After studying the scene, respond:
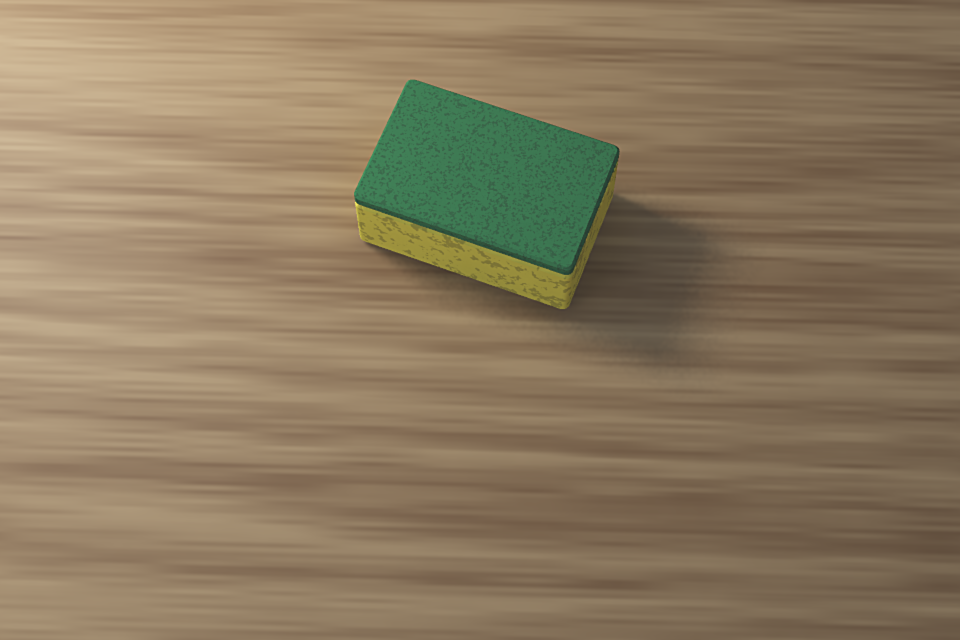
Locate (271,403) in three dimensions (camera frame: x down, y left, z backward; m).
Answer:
(0.032, 0.079, -0.618)

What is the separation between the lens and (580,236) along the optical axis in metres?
0.61

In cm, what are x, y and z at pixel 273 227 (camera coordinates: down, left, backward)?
(-3.7, 8.2, -65.0)

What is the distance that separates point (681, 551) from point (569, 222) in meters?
0.13

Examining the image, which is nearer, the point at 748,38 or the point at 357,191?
the point at 357,191

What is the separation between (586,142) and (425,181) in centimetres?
6.3

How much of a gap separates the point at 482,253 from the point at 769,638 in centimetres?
17.5

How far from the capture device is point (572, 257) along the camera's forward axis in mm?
603

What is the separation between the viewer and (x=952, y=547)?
0.59 metres

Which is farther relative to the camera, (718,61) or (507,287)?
(718,61)

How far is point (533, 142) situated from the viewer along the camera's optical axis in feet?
2.05

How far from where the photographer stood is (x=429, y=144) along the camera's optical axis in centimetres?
62.3

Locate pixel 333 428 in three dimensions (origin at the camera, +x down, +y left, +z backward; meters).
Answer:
(0.041, 0.055, -0.614)

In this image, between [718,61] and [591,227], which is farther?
[718,61]

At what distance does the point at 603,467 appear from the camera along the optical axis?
0.61 m

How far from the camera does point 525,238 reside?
606 millimetres

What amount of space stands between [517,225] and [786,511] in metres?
0.14

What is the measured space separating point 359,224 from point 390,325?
0.04 m

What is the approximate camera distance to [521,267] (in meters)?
0.61

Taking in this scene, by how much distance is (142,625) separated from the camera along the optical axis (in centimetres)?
58.3

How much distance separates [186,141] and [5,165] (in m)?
0.07
